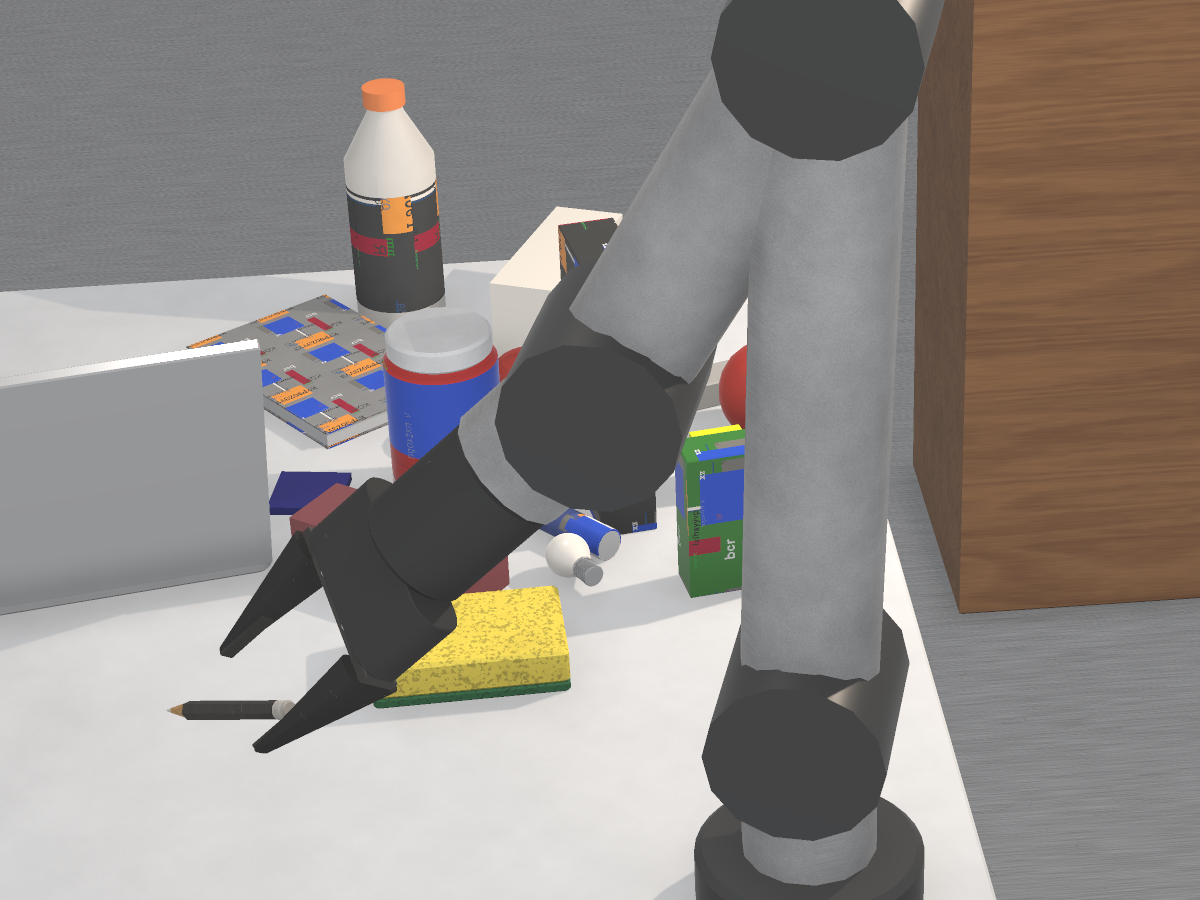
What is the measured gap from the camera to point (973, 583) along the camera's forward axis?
10.382 feet

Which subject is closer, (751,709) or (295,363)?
(751,709)

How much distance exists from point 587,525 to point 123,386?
0.317m

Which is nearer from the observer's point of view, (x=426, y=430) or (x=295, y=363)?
(x=426, y=430)

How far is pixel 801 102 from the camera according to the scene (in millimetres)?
1172

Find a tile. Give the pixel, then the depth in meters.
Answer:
[302, 489], 1.818 meters

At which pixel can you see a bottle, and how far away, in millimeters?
(393,210), 1975 millimeters

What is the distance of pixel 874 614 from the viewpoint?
4.372 ft

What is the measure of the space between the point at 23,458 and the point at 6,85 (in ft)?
10.721

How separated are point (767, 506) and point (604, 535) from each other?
0.436 m

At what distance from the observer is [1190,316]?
9.885 feet

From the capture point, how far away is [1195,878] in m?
2.757

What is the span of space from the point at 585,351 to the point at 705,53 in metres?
3.504

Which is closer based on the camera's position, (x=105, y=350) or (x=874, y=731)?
(x=874, y=731)

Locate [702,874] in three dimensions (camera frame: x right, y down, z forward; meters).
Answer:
(0.052, 0.214, 1.409)

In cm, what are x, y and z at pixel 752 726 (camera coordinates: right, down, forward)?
(7.3, 13.2, 133.5)

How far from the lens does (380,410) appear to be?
6.211 feet

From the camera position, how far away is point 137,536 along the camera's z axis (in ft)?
5.520

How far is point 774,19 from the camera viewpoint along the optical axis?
115.7 centimetres
